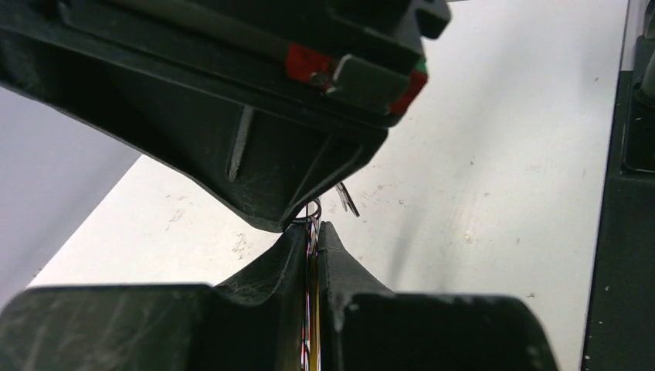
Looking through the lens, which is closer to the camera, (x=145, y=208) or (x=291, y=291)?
(x=291, y=291)

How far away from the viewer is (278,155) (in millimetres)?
83

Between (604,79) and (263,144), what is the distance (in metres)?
0.46

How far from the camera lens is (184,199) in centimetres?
51.6

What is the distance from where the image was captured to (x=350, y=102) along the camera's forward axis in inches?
1.95

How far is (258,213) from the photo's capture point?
109 mm

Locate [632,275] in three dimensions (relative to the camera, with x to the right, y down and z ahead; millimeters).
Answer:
(240, 67, 258)

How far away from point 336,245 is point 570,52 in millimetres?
466

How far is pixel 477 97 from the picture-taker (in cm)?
42.4

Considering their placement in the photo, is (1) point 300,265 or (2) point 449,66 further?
(2) point 449,66

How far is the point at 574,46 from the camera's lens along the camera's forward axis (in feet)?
1.36

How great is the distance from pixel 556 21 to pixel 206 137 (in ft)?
1.82

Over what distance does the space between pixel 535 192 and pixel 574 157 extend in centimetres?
5.7

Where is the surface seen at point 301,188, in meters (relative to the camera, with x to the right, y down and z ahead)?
(-0.007, 0.000, 0.095)

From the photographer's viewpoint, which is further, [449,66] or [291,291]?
[449,66]

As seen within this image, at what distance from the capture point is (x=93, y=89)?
66 millimetres

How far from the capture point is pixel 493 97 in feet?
1.36

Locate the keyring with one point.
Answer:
[314, 207]
